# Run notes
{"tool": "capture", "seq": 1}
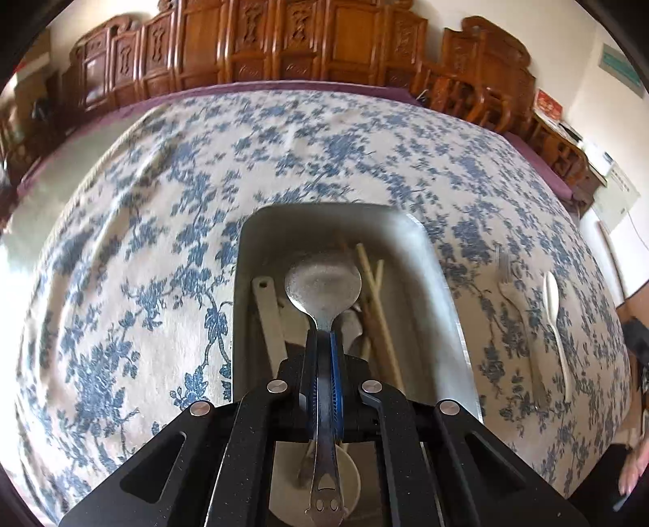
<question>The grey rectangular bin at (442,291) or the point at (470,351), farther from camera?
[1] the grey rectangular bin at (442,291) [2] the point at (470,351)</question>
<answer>[2]</answer>
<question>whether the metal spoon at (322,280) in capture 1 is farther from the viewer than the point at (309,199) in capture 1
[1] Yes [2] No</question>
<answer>[2]</answer>
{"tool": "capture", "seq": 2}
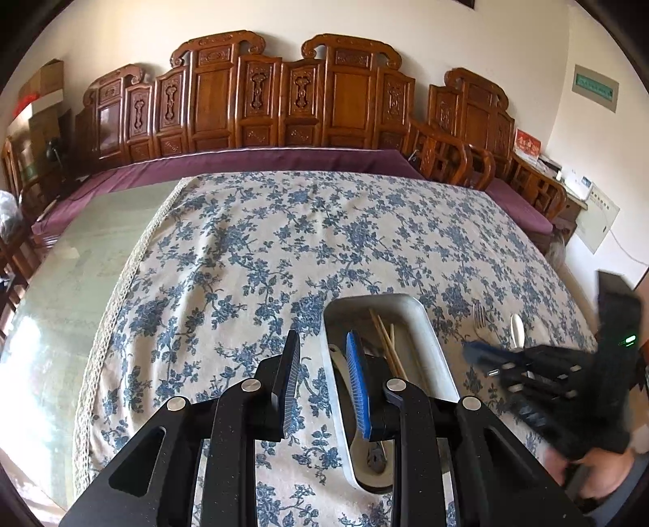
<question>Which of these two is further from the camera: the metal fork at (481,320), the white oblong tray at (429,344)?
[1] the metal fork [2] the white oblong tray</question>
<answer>[1]</answer>
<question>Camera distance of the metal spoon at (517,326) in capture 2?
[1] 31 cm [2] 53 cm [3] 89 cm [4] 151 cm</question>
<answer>[1]</answer>
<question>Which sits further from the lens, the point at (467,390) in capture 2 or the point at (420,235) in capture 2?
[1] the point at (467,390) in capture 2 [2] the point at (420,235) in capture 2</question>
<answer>[2]</answer>
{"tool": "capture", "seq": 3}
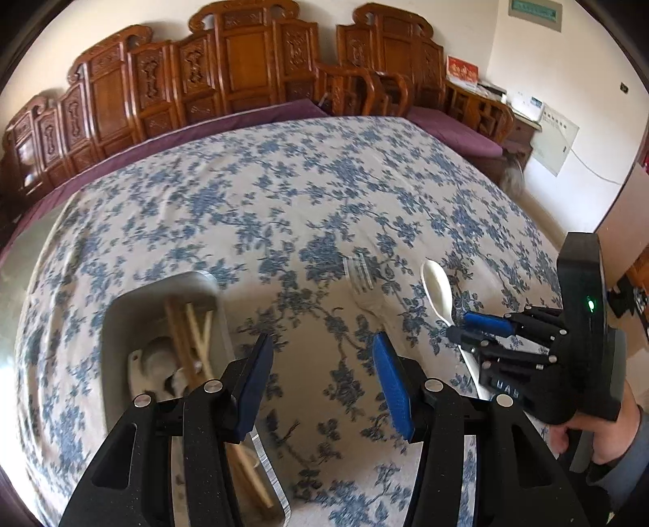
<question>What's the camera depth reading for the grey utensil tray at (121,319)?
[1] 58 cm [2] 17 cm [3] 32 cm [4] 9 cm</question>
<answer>[2]</answer>
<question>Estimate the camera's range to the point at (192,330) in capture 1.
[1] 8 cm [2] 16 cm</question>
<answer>[2]</answer>
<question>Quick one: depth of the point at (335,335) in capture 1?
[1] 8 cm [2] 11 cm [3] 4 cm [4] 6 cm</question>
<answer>[2]</answer>
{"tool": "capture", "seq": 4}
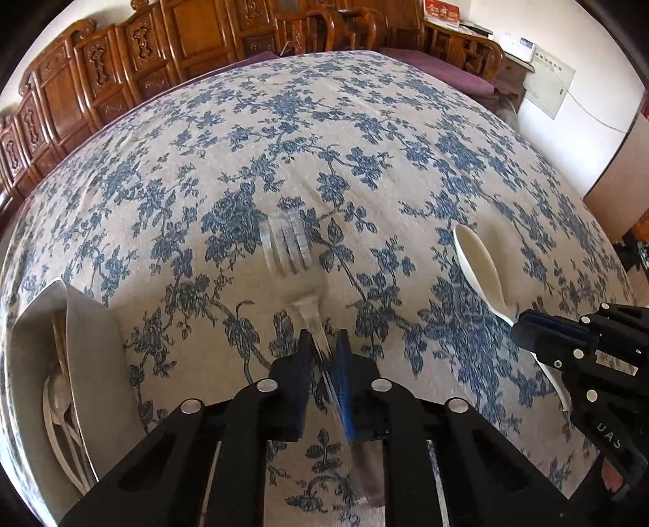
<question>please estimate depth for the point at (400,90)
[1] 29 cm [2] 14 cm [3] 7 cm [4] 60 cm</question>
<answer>[1]</answer>
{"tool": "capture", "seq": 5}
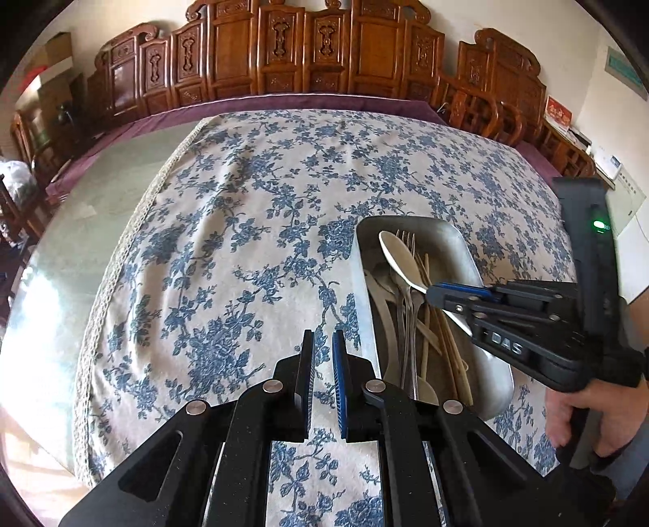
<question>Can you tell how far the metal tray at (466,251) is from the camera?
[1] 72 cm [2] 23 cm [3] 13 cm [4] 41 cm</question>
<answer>[2]</answer>
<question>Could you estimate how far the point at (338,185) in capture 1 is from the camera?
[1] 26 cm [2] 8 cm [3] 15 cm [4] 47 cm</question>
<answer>[1]</answer>
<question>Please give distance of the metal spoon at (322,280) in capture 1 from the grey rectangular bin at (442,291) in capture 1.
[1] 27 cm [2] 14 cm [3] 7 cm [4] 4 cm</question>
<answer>[3]</answer>
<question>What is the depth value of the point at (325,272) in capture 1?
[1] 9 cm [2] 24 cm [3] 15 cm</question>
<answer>[3]</answer>
